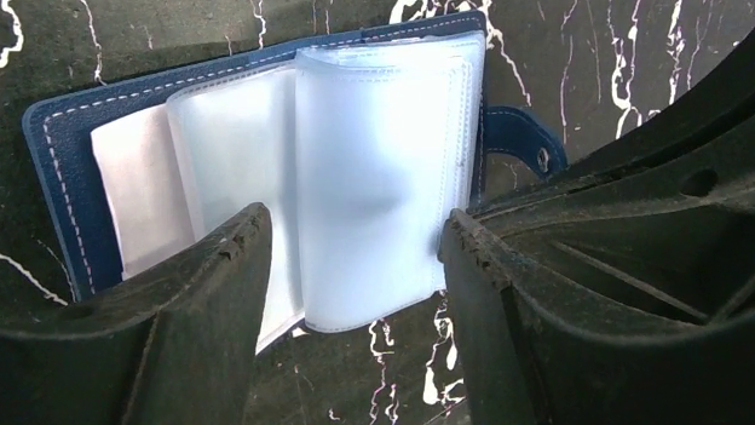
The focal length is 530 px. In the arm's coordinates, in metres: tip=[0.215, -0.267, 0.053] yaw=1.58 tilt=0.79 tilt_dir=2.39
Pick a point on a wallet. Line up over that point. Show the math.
Wallet: at (339, 128)
Where the gripper would land: (323, 194)
Offset right in the picture ≈ 0.004 m
Offset up in the picture ≈ 0.021 m
Picture right, in the arm's axes = (cos(yaw), sin(yaw)) = (cos(1.58), sin(1.58)) = (-0.009, 1.000)
Picture up, in the arm's axes = (-sin(yaw), cos(yaw)) = (-1.000, -0.009)
Move = offset right × picture right + offset up × picture up = 0.004 × (-0.009, 1.000) + 0.021 × (-1.000, -0.009) = (-0.021, 0.004) m
Goal = tip + move = (0.215, -0.267) + (-0.021, 0.004) = (0.194, -0.263) m
Distance to move = √((-0.021)² + 0.004²) = 0.021 m
Already lined up (within 0.02 m)? 0.021 ≥ 0.02, so no
